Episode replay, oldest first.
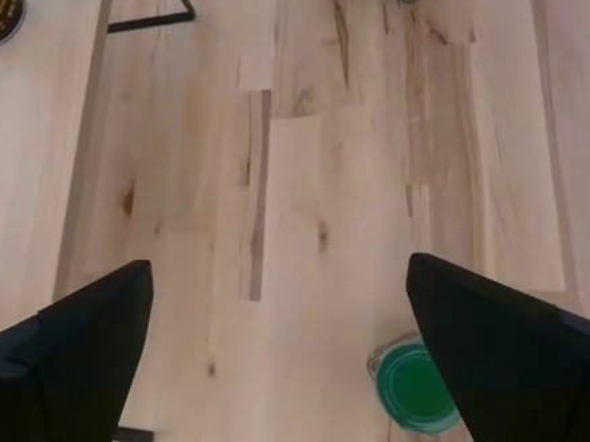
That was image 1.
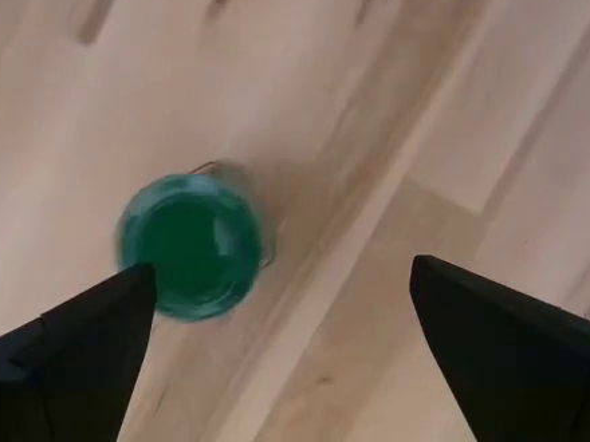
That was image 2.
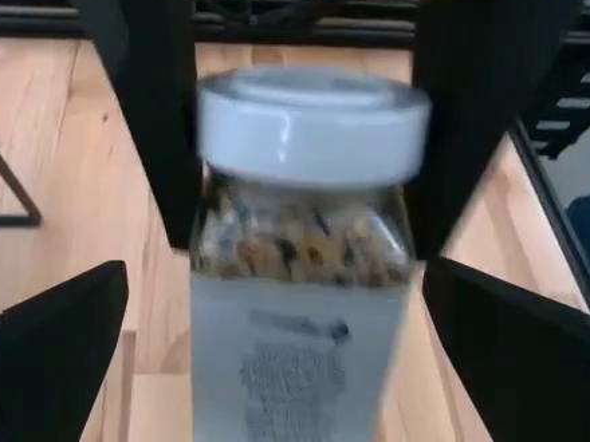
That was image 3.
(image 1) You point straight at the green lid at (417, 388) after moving 8.0 centimeters right and 10.9 centimeters down.
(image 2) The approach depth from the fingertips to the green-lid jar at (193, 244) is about 1.5 centimeters.
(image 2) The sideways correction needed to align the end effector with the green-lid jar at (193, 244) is 2.4 centimeters left.
